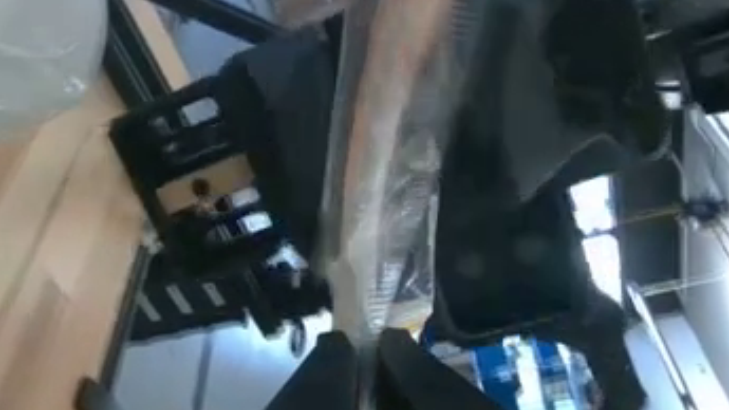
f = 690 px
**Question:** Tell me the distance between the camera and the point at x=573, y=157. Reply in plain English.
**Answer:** The point at x=573, y=157 sits 16.8 cm from the camera.

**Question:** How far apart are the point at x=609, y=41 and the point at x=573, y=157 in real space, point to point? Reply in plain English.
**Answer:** In the real scene, the point at x=609, y=41 and the point at x=573, y=157 are separated by 2.8 cm, point to point.

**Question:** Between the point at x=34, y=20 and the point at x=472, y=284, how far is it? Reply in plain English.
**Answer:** The distance of the point at x=472, y=284 from the point at x=34, y=20 is about 14.1 cm.

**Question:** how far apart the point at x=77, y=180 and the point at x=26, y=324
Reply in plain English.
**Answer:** Between the point at x=77, y=180 and the point at x=26, y=324, the distance is 14.0 cm.

